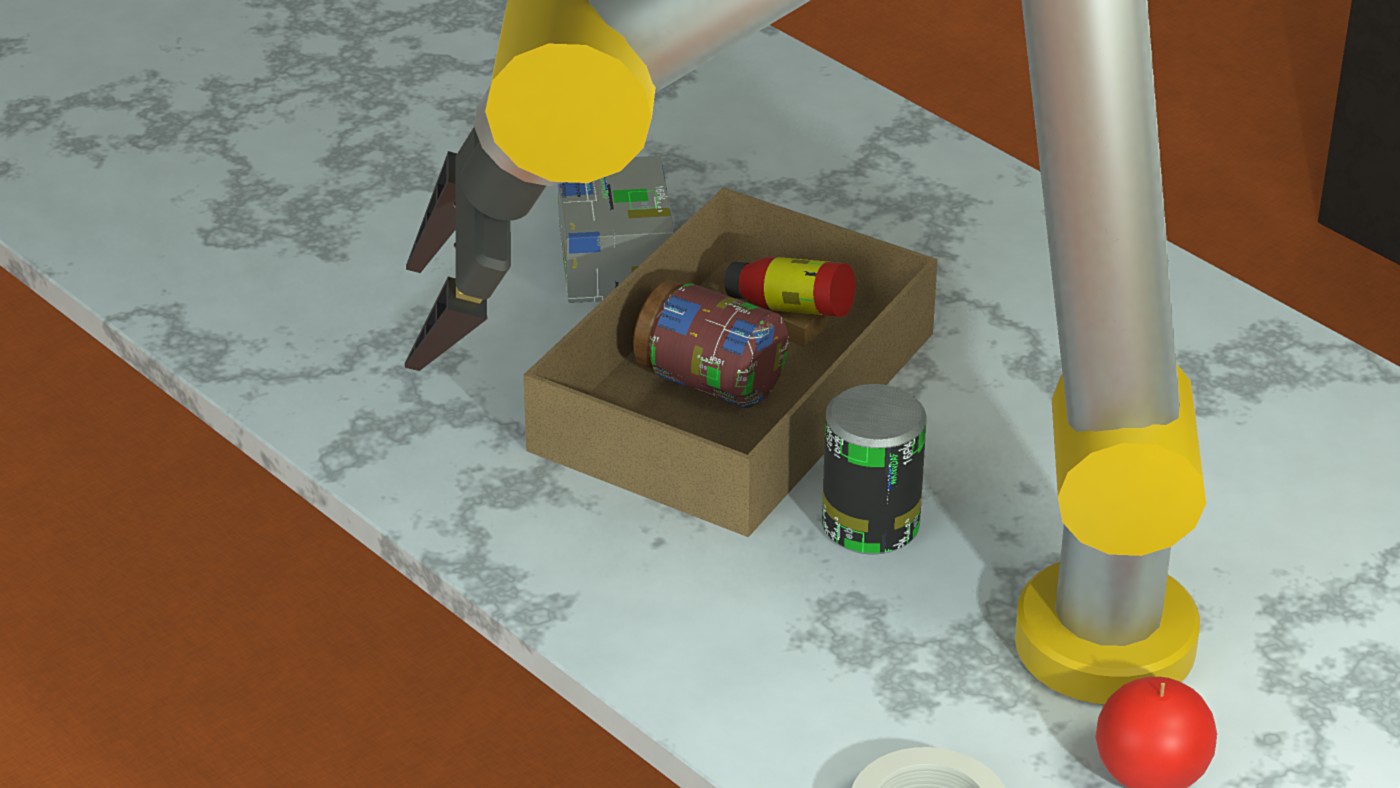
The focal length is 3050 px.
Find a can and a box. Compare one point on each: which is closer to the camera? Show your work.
Can: pixel (873, 468), depth ≈ 222.5 cm
Box: pixel (612, 227), depth ≈ 250.4 cm
Comparison: 222.5 < 250.4
Closer: can
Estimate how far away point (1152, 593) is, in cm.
213.1
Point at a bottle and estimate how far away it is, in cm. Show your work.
Pixel: (793, 285)
Opposite edges: (725, 278), (854, 291)
Size in the image = √((854 − 725)² + (291 − 278)²) = 130 px
Real size ≈ 10.8 cm
Distance from the camera = focal length × real size / size in the image = 3050 × 10.8 / 130 = 253.4 cm
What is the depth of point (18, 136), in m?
2.730
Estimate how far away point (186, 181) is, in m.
2.673
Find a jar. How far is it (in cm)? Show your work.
Pixel: (711, 342)
Opposite edges: (639, 316), (782, 368)
Size in the image = √((782 − 639)² + (368 − 316)²) = 152 px
Real size ≈ 12.0 cm
Distance from the camera = focal length × real size / size in the image = 3050 × 12.0 / 152 = 240.8 cm
